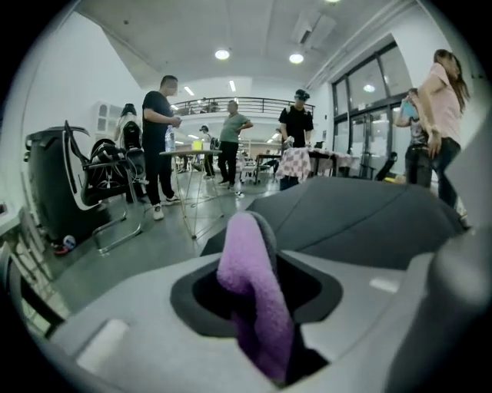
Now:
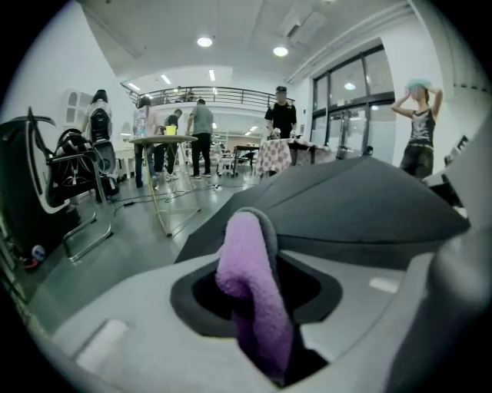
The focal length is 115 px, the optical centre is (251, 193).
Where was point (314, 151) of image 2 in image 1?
[336, 159]
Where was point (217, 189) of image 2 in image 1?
[240, 196]
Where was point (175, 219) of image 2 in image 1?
[200, 222]
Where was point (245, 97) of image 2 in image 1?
[266, 106]
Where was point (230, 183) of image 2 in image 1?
[252, 190]
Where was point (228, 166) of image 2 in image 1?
[251, 174]
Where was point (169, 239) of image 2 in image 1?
[194, 240]
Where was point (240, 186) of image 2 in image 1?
[261, 193]
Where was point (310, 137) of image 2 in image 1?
[333, 143]
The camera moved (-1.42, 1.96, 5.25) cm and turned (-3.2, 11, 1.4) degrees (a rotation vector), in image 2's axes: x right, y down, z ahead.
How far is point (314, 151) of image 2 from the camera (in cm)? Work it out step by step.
Match in image 1: (336, 159)
Lens distortion: too large to triangulate
Depth by eye ≈ 135.2 cm
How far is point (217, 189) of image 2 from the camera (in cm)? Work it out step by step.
Match in image 1: (240, 196)
Lens distortion: small
With the camera's turn undone = (240, 196) rotated by (3.2, -11, -1.4) degrees = (217, 190)
Parallax in y = 190 − 189 = 1 px, too small to triangulate
Depth by eye ≈ 163.8 cm
